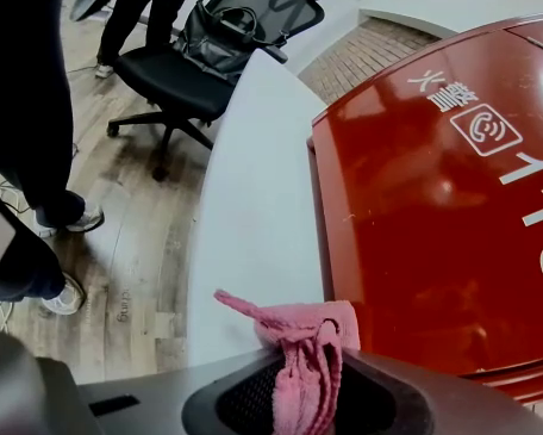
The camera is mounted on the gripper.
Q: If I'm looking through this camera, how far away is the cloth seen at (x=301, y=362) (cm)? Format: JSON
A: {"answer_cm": 6.8}
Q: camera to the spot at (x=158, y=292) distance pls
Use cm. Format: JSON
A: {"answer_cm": 66.5}
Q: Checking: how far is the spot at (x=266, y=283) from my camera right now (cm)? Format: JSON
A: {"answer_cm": 11.9}
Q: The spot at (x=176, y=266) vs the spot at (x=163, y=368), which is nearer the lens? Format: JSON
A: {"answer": "spot at (x=163, y=368)"}
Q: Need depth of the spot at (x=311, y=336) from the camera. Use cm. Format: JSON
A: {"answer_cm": 7.4}
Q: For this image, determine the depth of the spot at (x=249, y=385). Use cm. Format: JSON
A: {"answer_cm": 5.5}
